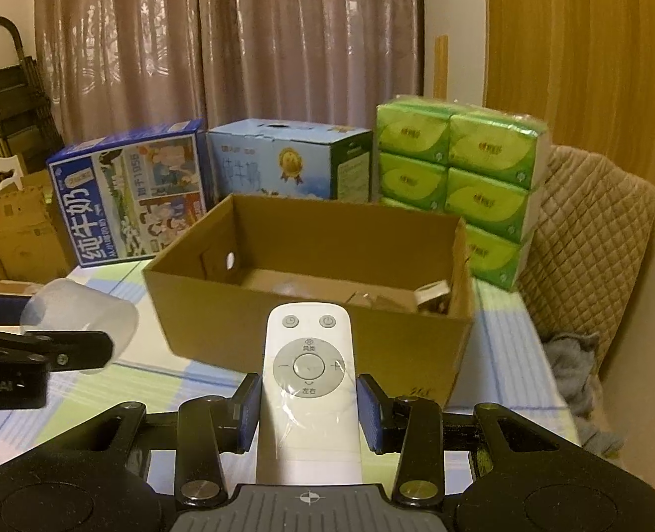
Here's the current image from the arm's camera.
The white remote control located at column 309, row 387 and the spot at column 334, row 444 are 2.4 centimetres apart.
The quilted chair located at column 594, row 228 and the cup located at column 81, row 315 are 82.1 centimetres apart.
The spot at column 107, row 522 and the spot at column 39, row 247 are 137.2 centimetres apart.
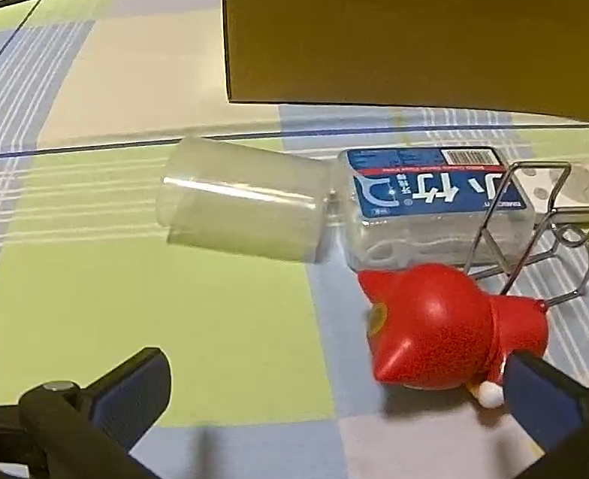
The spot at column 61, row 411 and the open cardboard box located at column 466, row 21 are 28.0 centimetres apart.
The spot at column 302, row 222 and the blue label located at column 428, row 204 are 5.3 centimetres apart.
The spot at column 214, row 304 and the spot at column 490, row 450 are 12.2 centimetres apart.
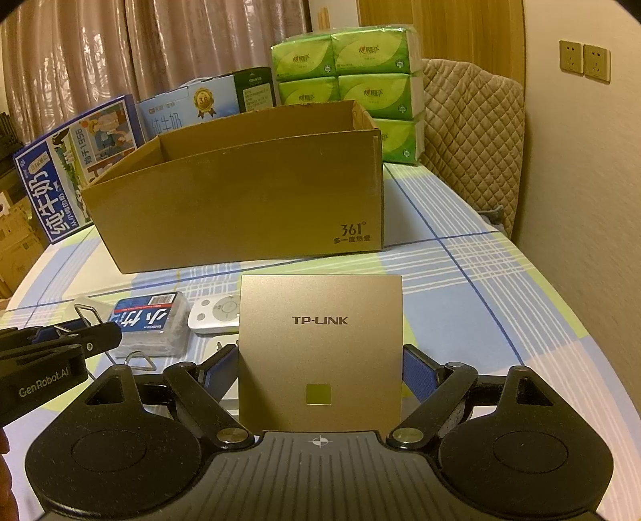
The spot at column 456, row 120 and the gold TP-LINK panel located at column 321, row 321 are 68.1 centimetres apart.
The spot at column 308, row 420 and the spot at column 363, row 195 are 20.3 centimetres apart.
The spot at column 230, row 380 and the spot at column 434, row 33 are 78.7 centimetres apart.
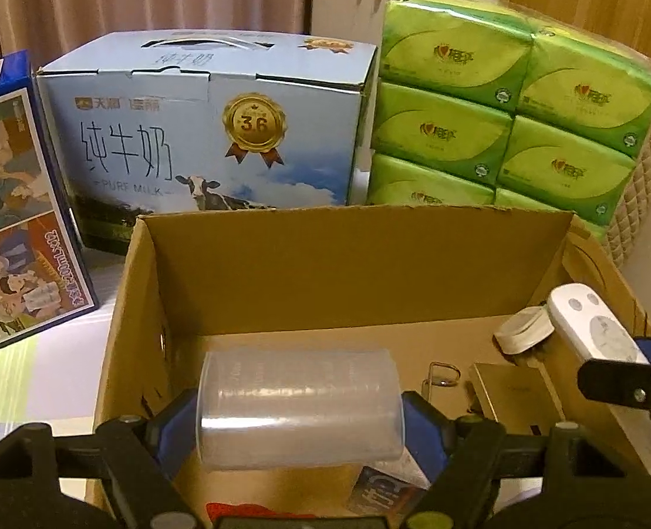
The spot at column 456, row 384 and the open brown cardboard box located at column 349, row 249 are 14.4 centimetres apart.
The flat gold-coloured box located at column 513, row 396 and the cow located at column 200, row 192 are 29.3 centimetres apart.
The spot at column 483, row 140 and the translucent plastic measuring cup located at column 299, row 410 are 33.2 centimetres apart.
